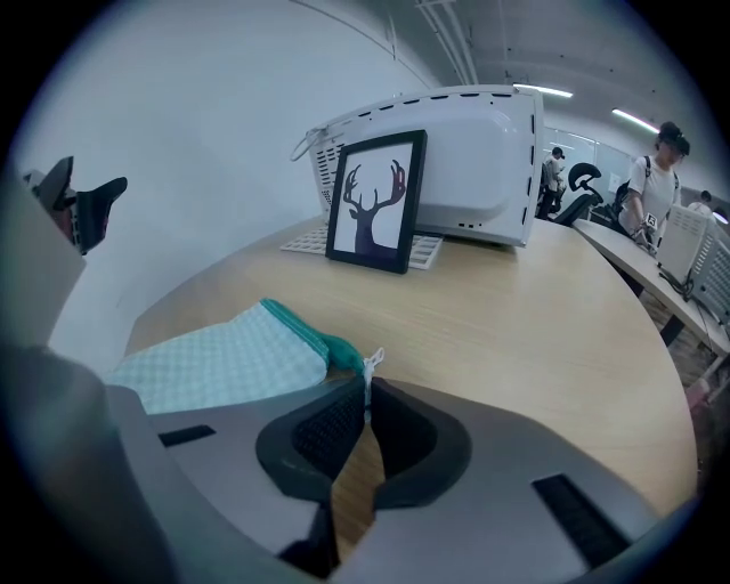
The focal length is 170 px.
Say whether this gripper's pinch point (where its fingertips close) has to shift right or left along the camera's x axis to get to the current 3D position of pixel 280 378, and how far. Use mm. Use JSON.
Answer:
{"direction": "left", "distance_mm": 58}

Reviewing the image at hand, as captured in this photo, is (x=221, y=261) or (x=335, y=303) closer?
(x=335, y=303)

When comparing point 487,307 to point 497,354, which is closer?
point 497,354

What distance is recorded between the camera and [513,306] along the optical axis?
15.7 centimetres

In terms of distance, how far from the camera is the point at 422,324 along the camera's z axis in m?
0.159

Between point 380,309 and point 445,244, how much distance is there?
0.207 m

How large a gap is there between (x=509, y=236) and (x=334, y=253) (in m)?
0.294

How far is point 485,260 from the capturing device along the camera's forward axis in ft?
0.785

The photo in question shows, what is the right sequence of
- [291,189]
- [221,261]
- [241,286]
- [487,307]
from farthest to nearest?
[291,189], [221,261], [241,286], [487,307]

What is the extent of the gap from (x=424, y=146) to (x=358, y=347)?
0.265 metres

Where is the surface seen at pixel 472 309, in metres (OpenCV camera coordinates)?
(0.110, 0.017, 0.164)

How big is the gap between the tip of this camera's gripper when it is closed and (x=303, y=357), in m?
0.048

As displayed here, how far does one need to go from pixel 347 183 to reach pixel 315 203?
2.281 ft

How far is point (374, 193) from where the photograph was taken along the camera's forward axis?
23.7cm

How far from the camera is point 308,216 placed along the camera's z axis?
827 mm

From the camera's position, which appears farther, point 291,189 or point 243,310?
point 291,189

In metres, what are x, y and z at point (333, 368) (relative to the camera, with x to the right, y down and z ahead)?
(-0.028, 0.062, 0.134)

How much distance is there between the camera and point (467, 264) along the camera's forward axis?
237 mm

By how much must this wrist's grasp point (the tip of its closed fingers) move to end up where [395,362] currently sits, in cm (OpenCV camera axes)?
(2.9, 0.1, 2.4)

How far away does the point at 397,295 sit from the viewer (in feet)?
0.647

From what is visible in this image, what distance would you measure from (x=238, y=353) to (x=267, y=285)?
0.489ft

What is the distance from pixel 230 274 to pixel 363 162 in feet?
1.186

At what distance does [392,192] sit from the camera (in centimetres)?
22.1

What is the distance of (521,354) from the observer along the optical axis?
113 mm

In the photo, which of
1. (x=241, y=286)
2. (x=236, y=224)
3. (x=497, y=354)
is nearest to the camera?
(x=497, y=354)

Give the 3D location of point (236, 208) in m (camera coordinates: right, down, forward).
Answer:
(-0.518, -0.340, 0.543)
